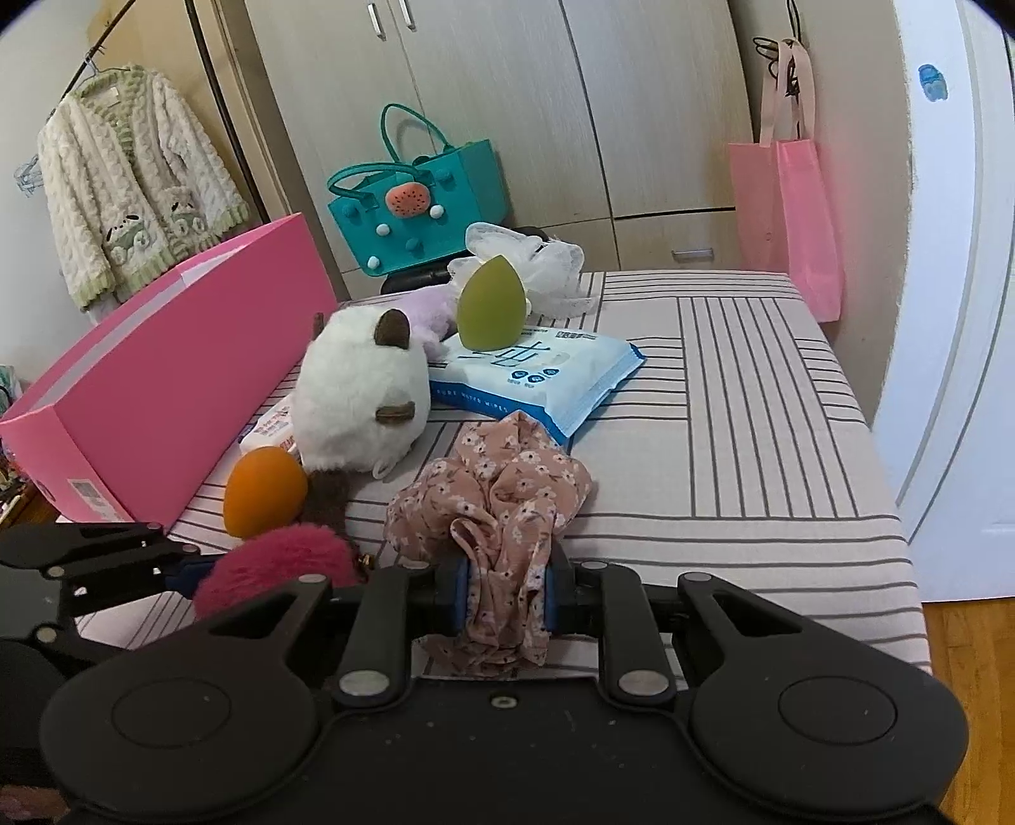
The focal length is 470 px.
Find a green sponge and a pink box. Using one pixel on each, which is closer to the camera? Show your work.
Green sponge: pixel (491, 304), depth ≈ 25.8 cm
Pink box: pixel (132, 419), depth ≈ 21.6 cm
Comparison: 21.6 < 25.8
Closer: pink box
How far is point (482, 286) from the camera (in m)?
0.256
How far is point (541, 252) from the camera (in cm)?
28.0
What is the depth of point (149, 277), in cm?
87.7
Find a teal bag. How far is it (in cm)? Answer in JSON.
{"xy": [406, 216], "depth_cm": 81.1}
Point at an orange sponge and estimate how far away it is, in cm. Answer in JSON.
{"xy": [266, 488], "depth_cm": 19.7}
